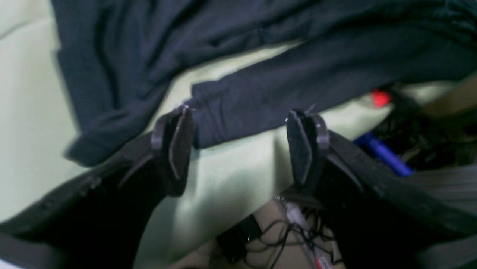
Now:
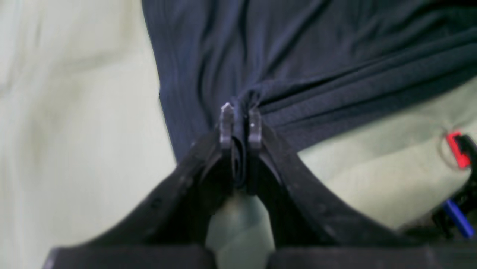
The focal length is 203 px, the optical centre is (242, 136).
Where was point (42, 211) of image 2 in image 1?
out of view
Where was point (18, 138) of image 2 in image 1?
out of view
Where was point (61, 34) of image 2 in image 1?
out of view
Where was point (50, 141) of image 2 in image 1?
out of view
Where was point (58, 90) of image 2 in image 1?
out of view
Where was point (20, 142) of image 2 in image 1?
out of view
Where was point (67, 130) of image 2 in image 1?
out of view
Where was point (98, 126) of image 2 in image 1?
out of view
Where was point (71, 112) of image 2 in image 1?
out of view
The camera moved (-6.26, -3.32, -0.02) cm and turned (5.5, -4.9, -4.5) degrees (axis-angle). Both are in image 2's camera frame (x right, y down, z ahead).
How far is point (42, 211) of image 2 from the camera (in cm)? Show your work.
Same point in image 1: out of view, so can't triangulate
Estimated depth ≈ 15.6 cm
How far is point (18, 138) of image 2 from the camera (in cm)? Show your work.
Same point in image 1: out of view, so can't triangulate
Estimated depth ≈ 17.2 cm
